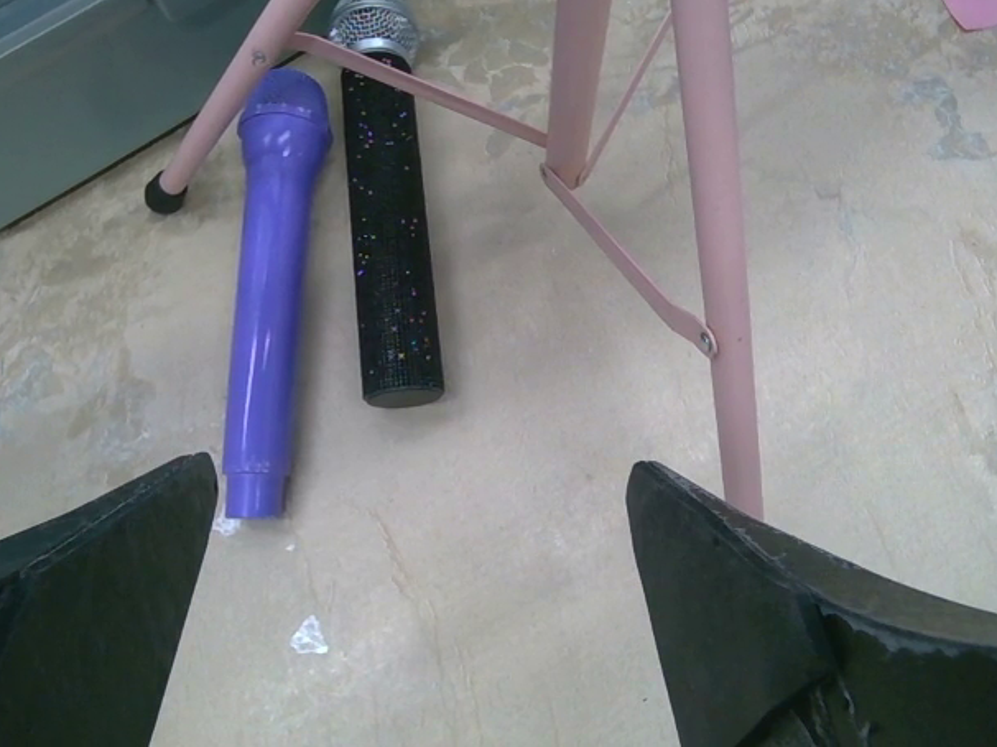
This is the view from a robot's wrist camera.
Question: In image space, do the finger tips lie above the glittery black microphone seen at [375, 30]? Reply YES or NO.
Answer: NO

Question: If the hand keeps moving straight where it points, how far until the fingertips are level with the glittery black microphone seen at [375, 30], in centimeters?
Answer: approximately 29.8 cm

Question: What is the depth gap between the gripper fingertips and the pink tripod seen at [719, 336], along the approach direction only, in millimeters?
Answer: approximately 73 mm

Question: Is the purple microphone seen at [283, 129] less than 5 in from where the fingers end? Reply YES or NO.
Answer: NO

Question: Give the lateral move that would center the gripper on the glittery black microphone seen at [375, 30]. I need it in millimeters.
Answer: left by 35 mm

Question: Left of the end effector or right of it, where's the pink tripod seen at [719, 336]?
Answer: right

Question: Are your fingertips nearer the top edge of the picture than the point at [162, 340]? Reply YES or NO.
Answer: NO

